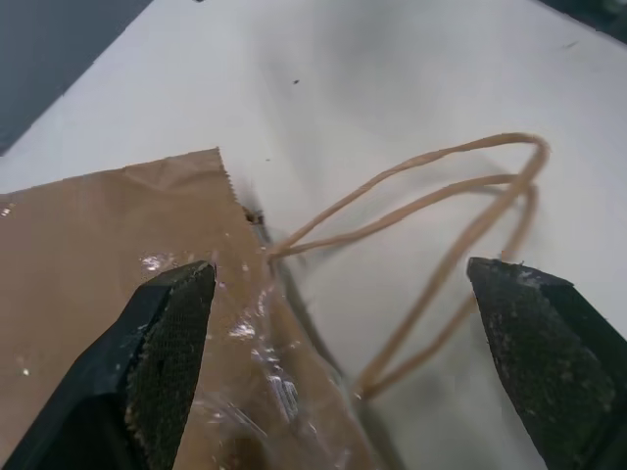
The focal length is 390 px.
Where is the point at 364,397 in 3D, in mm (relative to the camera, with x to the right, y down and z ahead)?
(17, 52, 125)

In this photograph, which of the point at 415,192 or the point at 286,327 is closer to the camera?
the point at 286,327

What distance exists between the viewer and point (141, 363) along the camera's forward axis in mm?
62

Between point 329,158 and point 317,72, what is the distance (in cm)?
7.3

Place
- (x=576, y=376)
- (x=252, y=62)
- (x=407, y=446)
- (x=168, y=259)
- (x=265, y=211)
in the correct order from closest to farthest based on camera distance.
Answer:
(x=576, y=376) → (x=407, y=446) → (x=168, y=259) → (x=265, y=211) → (x=252, y=62)

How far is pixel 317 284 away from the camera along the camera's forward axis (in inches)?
6.38

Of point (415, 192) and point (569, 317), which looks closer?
point (569, 317)

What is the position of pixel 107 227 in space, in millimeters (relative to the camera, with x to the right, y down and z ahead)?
(-82, -3, 154)

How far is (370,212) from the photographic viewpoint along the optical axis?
0.16m

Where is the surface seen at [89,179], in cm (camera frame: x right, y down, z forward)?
(-9.5, -2.4, 16.5)

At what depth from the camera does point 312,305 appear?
158mm

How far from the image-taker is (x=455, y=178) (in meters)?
0.15

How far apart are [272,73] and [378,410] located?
8.73 inches

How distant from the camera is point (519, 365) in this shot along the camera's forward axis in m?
0.08

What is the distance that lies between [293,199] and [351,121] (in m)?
0.05

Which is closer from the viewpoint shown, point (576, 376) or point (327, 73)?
point (576, 376)

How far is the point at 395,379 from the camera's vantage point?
0.12 meters

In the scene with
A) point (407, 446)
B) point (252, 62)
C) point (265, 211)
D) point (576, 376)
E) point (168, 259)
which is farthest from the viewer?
point (252, 62)

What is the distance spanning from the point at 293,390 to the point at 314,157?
0.409 ft

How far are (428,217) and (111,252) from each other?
0.404ft

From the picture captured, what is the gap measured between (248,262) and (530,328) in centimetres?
9.4

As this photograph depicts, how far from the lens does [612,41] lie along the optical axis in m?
0.15

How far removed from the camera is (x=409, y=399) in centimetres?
11.8
